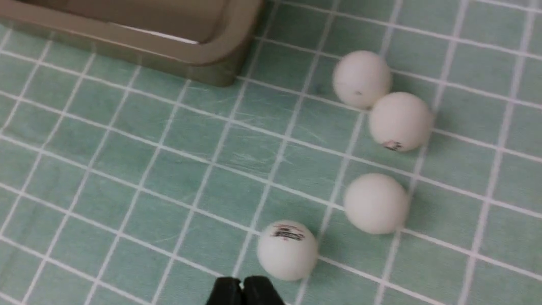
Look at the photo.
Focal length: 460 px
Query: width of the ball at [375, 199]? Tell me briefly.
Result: The real width of the ball at [375, 199] is roughly 40 mm.
